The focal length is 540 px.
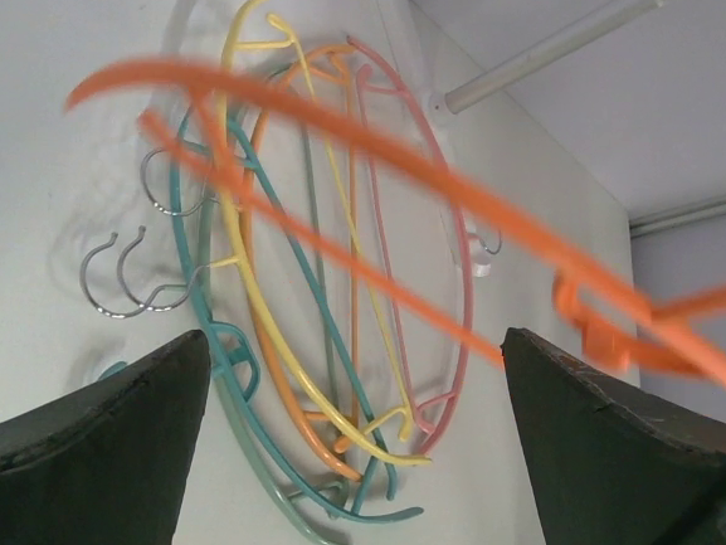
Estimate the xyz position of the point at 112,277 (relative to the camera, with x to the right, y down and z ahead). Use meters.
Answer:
(-0.162, 0.003, 0.348)

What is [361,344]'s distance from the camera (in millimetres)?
481

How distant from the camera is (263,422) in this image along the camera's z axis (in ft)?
1.309

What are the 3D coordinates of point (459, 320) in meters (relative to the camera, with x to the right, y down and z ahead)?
(0.104, 0.051, 0.583)

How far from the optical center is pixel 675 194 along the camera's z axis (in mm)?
932

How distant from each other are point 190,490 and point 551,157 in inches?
27.43

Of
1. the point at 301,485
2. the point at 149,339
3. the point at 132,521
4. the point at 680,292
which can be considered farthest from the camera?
the point at 680,292

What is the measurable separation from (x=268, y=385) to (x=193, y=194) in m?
0.154

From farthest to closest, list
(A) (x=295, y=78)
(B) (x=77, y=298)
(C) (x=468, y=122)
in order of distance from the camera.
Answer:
(C) (x=468, y=122) > (A) (x=295, y=78) > (B) (x=77, y=298)

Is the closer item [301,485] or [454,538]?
[301,485]

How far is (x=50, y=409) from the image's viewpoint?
0.090 metres

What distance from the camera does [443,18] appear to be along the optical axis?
26.56 inches

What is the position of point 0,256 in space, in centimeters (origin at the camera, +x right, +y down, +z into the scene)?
(-20.9, -1.0, 30.9)

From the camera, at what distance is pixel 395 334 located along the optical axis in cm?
51.3

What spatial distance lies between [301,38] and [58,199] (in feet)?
0.926

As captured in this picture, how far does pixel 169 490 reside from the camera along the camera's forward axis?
0.117 m

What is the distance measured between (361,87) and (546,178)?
372mm

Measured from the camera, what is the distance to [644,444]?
0.076 metres

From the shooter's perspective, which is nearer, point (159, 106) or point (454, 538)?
point (159, 106)

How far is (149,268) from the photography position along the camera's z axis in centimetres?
36.6

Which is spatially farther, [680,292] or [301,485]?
[680,292]

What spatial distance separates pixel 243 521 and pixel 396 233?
0.974ft

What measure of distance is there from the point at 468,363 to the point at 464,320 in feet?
0.150
